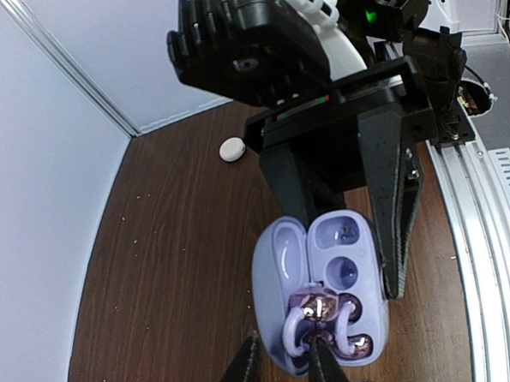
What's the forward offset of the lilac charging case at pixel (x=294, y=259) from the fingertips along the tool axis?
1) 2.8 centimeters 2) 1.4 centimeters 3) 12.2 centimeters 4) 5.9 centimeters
1

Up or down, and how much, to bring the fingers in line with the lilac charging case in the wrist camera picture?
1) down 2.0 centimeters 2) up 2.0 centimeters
2

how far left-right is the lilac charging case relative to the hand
right 0.4 centimeters

